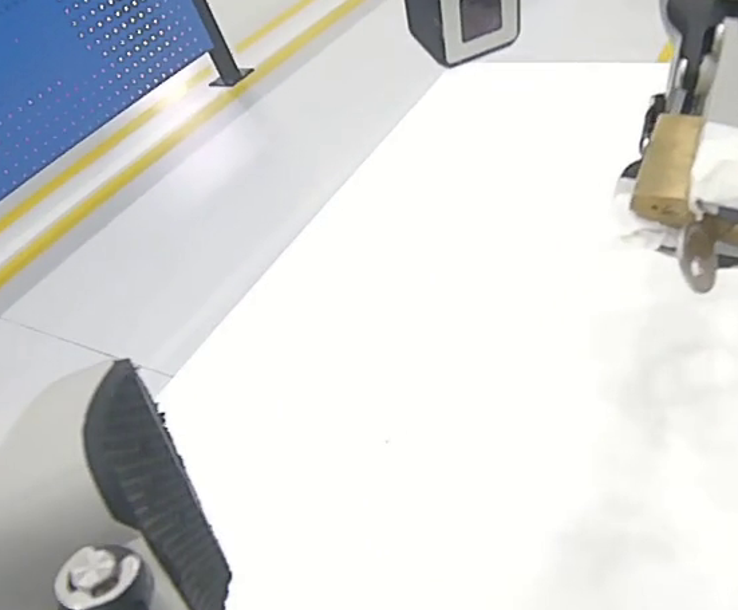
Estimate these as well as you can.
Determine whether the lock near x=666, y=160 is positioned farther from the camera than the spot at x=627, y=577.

Nope

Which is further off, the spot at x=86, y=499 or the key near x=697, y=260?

The key near x=697, y=260

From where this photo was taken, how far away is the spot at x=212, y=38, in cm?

~264cm

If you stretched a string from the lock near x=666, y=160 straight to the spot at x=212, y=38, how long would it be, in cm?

~273cm

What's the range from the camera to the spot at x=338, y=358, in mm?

~494mm

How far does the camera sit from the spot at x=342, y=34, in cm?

~282cm

